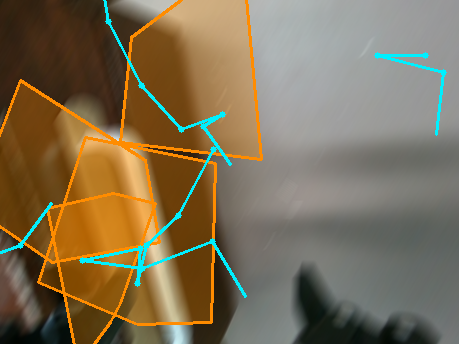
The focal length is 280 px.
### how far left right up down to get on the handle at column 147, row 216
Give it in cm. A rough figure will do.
4 cm to the left; 4 cm up

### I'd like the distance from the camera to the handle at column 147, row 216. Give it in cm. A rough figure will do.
16 cm

